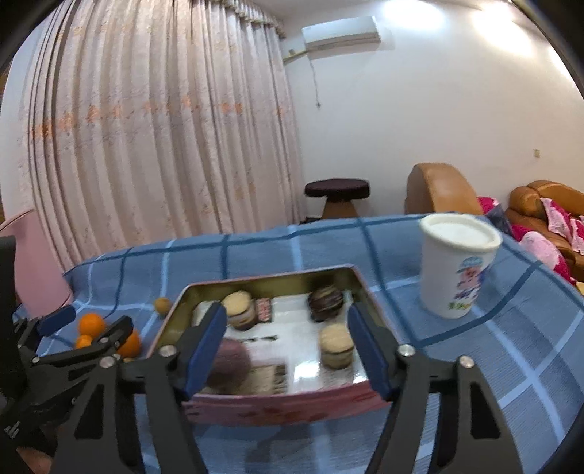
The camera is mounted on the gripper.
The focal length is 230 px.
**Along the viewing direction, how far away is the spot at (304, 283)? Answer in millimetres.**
I'd estimate 257 millimetres.

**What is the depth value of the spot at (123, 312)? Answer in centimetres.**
Its depth is about 27.7 centimetres.

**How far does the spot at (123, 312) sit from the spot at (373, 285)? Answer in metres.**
About 0.376 metres, straight-line.

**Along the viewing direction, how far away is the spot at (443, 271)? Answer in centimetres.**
The camera is 18.0 centimetres from the spot at (443, 271).

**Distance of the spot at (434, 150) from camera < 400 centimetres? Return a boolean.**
True

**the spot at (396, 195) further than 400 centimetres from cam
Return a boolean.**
False

